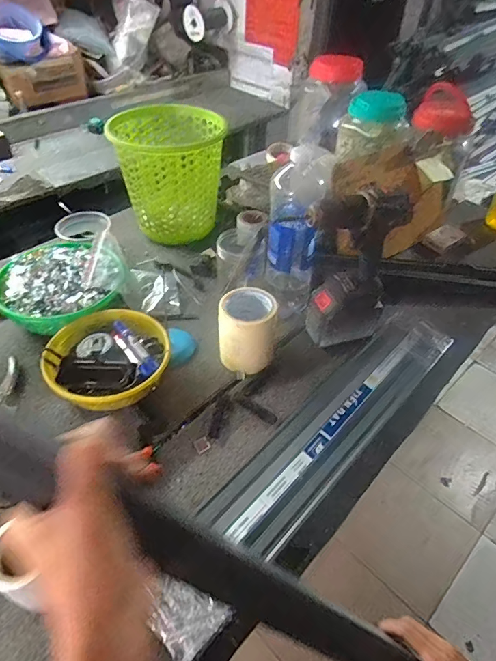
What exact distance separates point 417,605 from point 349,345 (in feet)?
3.772

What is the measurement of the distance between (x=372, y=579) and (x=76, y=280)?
4.435ft

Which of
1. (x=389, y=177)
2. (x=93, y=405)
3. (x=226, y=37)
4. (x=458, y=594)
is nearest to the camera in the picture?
(x=93, y=405)

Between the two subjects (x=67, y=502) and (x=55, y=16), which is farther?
(x=55, y=16)

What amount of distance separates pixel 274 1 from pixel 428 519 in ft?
6.552

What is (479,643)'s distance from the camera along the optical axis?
4.374 ft

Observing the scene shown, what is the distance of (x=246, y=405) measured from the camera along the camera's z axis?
2.264ft

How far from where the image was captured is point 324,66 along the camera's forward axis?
1024 mm

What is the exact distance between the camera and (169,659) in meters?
0.460

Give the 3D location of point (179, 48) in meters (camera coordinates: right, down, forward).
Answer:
(-0.293, -1.202, 1.820)

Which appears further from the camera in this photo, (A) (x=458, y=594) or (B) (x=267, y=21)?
(B) (x=267, y=21)

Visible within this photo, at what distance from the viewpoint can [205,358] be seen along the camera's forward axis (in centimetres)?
76.4

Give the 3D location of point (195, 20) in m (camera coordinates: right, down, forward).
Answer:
(-0.205, -1.218, 1.674)

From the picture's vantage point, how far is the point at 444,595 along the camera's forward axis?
4.696 feet

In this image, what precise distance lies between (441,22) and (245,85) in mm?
866

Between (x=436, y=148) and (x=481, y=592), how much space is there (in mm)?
1454

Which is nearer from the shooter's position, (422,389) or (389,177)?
(422,389)

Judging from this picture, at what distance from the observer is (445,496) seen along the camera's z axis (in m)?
1.683

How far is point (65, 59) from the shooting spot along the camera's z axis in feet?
5.136

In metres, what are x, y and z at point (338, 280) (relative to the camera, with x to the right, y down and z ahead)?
(0.151, -0.084, 0.711)

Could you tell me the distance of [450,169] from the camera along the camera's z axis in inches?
37.25

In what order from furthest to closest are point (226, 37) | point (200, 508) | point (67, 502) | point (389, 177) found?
1. point (226, 37)
2. point (389, 177)
3. point (200, 508)
4. point (67, 502)

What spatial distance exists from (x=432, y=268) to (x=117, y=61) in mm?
1497
